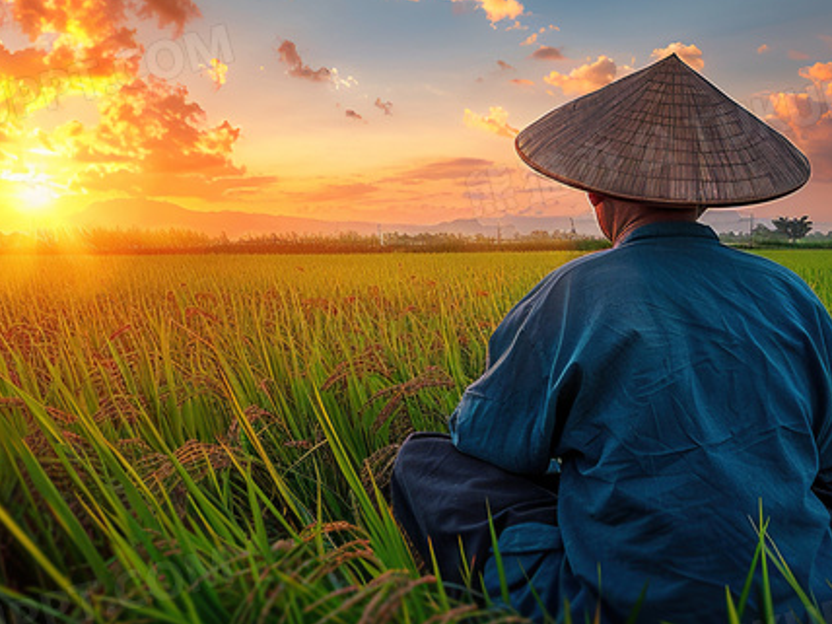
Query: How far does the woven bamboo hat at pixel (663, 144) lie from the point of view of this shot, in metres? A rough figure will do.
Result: About 1.23 metres.
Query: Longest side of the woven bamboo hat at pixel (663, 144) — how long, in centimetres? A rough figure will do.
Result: About 44 centimetres.
